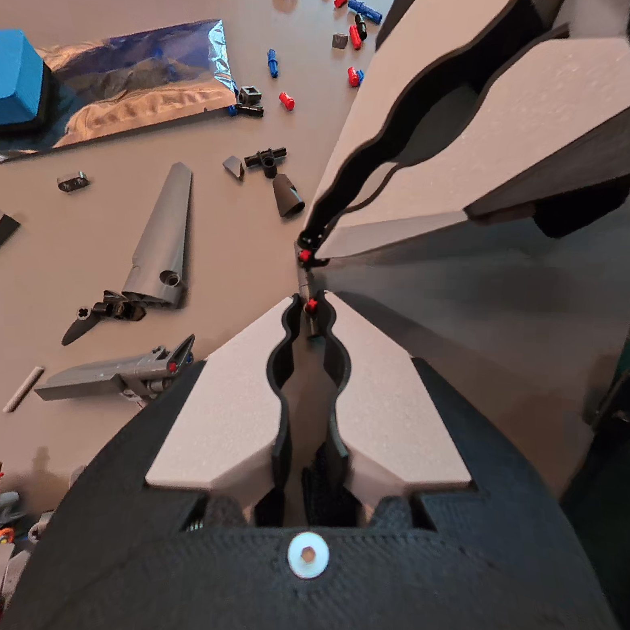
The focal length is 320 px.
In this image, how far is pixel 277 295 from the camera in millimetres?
165

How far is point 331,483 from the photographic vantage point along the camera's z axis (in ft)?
0.453

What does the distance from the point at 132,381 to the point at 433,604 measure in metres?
0.125

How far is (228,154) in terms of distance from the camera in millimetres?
191

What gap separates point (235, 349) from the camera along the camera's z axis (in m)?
0.098

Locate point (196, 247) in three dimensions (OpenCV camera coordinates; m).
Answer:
(-0.064, -0.035, 0.174)

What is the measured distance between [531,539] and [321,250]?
4.30 inches

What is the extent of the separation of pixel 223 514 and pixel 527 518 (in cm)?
5.4

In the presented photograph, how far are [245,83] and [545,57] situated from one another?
178 mm

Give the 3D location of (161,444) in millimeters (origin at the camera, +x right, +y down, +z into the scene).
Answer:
(-34, 28, 68)

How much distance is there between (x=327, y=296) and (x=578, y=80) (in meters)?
0.087

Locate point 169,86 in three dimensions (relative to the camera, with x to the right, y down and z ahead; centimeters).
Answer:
(-8.6, -13.2, 19.5)

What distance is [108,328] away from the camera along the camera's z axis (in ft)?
0.530

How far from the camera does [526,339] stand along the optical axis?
0.157 m

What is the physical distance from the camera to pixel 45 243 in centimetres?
17.6

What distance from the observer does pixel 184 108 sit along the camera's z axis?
0.190m

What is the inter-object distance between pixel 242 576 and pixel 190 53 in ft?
0.848

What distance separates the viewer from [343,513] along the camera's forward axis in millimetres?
134
